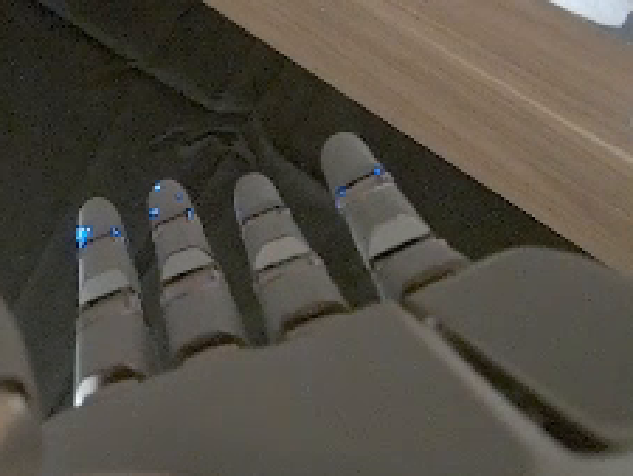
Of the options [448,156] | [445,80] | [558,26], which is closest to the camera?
[558,26]

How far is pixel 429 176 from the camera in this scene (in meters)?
0.540

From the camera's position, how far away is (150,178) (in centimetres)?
53.5

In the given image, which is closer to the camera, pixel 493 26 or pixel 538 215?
pixel 493 26

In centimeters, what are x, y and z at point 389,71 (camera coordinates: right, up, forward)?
(4.3, 10.3, 45.1)

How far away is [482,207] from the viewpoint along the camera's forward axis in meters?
0.538

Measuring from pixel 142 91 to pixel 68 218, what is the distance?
12.5 centimetres

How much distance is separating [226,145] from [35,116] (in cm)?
18.5

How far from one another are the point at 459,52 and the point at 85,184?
1.061 feet

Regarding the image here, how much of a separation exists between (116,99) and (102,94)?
15mm

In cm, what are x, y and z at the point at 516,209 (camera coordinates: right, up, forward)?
(13.8, 2.1, 53.8)

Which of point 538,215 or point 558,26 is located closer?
point 558,26

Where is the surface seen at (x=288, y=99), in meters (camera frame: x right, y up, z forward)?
(-0.027, 0.107, 0.542)

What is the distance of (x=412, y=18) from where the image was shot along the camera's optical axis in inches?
14.57

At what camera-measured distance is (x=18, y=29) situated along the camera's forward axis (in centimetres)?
54.7

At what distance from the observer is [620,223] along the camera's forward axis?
1.510 ft

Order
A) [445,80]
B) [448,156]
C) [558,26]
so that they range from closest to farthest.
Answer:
[558,26] < [445,80] < [448,156]

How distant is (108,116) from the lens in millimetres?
539

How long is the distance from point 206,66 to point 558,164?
0.273 m

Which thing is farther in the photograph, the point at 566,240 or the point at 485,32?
the point at 566,240

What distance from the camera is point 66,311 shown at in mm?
525

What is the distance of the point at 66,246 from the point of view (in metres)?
0.530

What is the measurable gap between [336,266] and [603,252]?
176 millimetres
